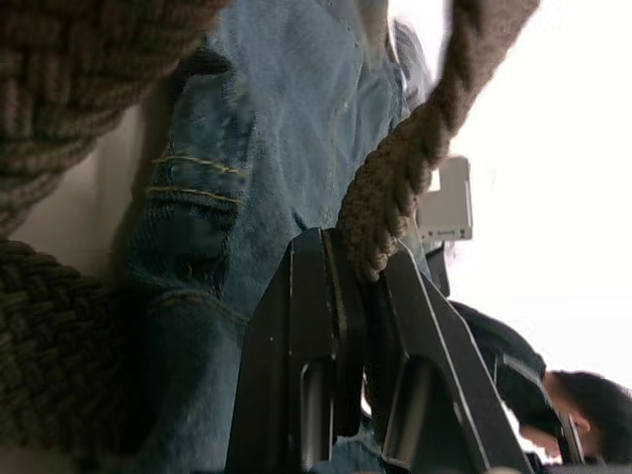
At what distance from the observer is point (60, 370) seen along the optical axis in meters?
0.085

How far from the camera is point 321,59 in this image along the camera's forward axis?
0.217 meters

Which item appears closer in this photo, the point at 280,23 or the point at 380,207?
the point at 380,207

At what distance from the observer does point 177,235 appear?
0.113m

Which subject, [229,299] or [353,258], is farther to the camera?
[229,299]

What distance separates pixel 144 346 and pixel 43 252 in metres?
0.032

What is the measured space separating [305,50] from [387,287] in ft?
0.562

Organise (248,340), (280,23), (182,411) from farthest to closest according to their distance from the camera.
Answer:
(280,23) → (182,411) → (248,340)

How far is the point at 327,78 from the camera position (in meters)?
0.227

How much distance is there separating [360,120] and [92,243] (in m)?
0.233

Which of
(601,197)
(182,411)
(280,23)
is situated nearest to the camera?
(182,411)

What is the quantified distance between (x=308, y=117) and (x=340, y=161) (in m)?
0.042

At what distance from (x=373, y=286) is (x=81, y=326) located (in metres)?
0.068

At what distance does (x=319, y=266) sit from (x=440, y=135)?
29mm

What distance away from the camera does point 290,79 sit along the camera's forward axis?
18.5 centimetres

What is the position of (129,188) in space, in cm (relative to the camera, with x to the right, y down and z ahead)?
(-5.2, -1.3, 10.9)

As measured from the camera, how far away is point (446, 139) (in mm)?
61

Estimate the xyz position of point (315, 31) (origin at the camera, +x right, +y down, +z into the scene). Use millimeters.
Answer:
(1, -109, 207)

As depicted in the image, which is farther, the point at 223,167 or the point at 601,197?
the point at 601,197

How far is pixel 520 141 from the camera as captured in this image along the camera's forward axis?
2.731 ft

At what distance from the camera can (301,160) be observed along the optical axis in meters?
0.198

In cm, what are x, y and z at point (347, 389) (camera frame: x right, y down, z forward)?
(0.5, 2.5, 6.4)

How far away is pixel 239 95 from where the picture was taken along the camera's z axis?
0.417ft
